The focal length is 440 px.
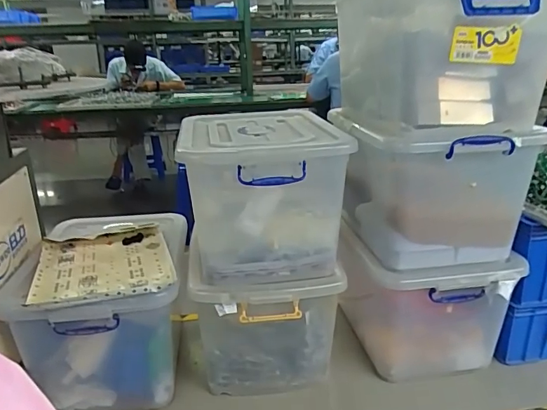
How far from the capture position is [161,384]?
1337mm

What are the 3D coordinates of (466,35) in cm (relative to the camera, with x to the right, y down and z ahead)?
(47.2, -41.4, 109.5)

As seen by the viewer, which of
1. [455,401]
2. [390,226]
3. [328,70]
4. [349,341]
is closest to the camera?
[390,226]

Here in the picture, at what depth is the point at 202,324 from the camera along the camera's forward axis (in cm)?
175.1

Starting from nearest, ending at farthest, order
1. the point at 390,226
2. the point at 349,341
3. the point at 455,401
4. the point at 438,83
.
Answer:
the point at 438,83 < the point at 390,226 < the point at 455,401 < the point at 349,341

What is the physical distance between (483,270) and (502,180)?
0.914ft

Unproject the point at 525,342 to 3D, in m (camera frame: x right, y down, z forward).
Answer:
(0.863, 0.471, 1.537)

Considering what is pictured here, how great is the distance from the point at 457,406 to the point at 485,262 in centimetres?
51.2

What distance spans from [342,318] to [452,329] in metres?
0.411

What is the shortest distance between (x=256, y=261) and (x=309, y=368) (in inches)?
15.87

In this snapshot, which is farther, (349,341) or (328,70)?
(328,70)

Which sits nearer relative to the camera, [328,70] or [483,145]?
[483,145]

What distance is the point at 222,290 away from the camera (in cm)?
122.8

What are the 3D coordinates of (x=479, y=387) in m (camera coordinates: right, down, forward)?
(0.690, 0.612, 1.499)

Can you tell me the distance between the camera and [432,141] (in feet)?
3.894

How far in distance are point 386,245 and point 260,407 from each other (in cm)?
78.3

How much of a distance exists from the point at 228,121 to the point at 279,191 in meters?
0.449

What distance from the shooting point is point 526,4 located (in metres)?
1.079

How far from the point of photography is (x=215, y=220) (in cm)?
127.4

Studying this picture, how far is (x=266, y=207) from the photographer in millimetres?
1317

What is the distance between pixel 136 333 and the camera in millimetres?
1294

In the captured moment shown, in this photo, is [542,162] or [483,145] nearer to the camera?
[483,145]

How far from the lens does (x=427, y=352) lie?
4.834ft
